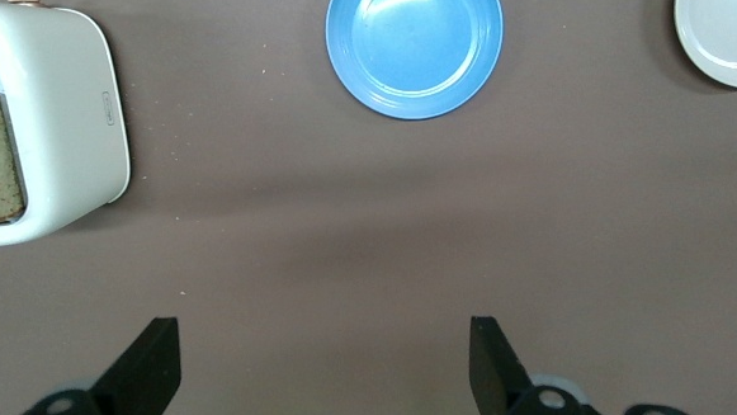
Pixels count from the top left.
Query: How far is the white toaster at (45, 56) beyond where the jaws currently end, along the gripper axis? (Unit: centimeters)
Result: It's 29.3 centimeters.
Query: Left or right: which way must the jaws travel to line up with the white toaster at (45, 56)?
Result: Left!
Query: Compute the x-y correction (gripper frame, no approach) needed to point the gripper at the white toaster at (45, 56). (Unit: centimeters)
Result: The gripper should go 27.7 centimeters left and 11.5 centimeters up.
